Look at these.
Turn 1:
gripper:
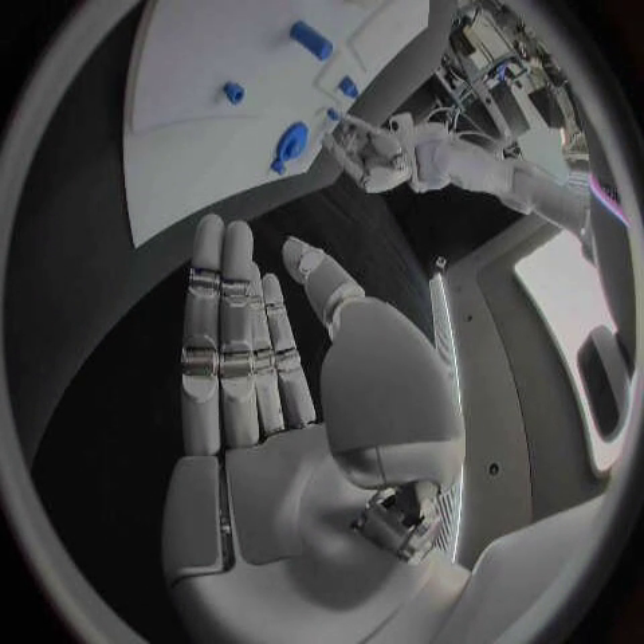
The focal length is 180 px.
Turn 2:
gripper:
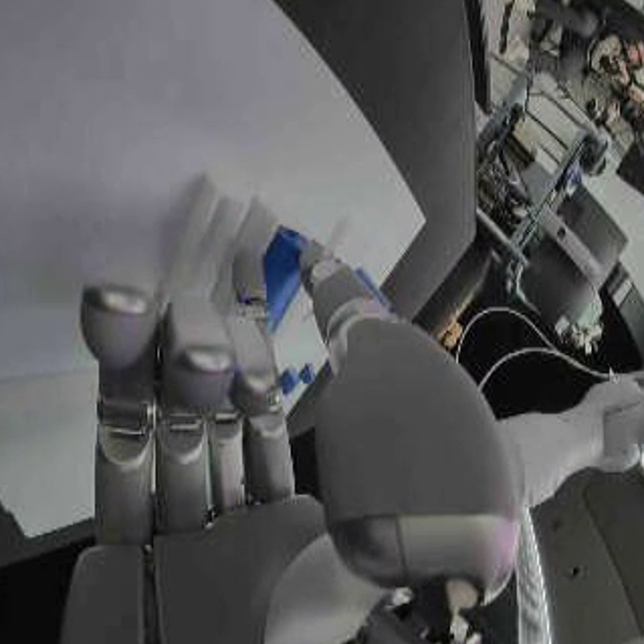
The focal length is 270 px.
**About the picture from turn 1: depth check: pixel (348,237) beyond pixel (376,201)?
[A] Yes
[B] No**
B

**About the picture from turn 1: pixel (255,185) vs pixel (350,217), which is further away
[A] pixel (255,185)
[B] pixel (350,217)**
B

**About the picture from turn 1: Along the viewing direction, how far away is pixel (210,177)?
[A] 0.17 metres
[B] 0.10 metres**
A

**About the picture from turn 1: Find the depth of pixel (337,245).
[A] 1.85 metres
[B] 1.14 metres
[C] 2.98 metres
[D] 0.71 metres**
B

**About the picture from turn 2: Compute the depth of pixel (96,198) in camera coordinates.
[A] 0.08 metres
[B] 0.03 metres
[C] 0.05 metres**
A

